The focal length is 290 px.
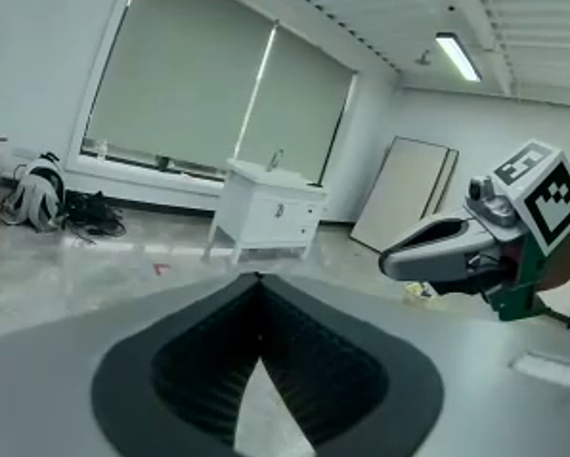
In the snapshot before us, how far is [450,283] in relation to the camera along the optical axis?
27.6cm

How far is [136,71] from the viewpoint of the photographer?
7.556 ft

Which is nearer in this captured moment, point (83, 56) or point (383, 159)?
point (83, 56)

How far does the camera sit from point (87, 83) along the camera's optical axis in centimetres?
196.3

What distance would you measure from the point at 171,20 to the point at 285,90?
1735 millimetres

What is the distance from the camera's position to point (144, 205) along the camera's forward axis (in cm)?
282.7

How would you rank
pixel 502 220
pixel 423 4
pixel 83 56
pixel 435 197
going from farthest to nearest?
pixel 435 197
pixel 423 4
pixel 83 56
pixel 502 220

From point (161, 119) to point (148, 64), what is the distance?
60.0 cm

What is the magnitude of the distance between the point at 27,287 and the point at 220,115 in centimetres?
255.7

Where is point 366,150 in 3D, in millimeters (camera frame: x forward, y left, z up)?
(4764, -1410, 1285)

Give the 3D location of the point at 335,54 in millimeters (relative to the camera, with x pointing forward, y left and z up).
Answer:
(3539, -769, 2392)

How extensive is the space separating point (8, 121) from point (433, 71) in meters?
5.49

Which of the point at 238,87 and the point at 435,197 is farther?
the point at 435,197

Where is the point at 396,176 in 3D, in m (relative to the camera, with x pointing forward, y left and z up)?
(4.352, -1.742, 0.735)

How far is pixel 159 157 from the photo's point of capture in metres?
2.90

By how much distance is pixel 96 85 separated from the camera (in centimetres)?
202.9

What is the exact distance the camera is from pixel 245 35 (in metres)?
2.78

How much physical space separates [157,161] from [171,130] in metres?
0.37

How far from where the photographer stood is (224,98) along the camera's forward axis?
301.3 centimetres

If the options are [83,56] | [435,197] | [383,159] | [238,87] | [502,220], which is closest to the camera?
[502,220]

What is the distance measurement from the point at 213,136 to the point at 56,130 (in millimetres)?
1679

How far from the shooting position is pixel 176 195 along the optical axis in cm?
301.0

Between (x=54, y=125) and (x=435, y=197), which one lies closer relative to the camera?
(x=54, y=125)
